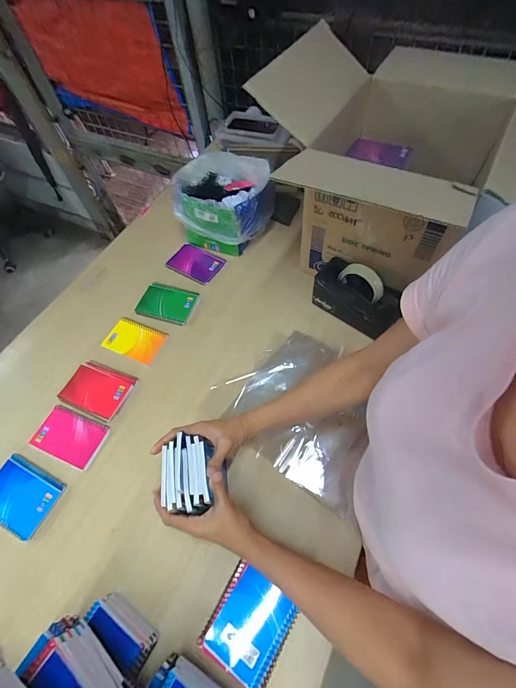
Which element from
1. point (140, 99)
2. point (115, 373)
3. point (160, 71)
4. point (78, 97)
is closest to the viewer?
point (115, 373)

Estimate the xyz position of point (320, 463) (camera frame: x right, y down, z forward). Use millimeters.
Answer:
(110, 209, 558)

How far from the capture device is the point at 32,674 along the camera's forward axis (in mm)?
308

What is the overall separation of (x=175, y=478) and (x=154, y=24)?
54.56 inches

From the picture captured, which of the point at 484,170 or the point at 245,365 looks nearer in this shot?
the point at 245,365

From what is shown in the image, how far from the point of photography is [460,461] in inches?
8.39

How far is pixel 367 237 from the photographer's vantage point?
627 millimetres

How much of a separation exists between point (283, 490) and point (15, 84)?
2.203 metres

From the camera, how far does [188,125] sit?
132.3 cm

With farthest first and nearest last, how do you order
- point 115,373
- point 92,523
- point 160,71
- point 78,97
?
point 78,97 > point 160,71 > point 115,373 > point 92,523

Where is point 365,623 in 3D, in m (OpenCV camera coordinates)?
(0.108, 0.279, 0.318)

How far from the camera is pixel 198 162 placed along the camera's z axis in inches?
33.90

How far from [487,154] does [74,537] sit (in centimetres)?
115.2

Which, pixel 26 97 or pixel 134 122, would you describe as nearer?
pixel 134 122

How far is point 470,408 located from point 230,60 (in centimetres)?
132.3

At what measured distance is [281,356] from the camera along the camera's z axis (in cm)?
67.2

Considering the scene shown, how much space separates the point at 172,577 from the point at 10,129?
2806 mm

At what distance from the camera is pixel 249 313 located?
75.2 centimetres

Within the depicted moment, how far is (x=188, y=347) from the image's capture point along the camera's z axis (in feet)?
2.300

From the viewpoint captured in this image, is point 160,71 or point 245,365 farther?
point 160,71

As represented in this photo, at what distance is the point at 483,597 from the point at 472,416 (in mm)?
101

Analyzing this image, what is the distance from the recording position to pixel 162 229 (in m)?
0.900

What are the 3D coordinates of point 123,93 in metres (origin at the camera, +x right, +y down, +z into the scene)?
(-0.582, -1.083, 1.381)
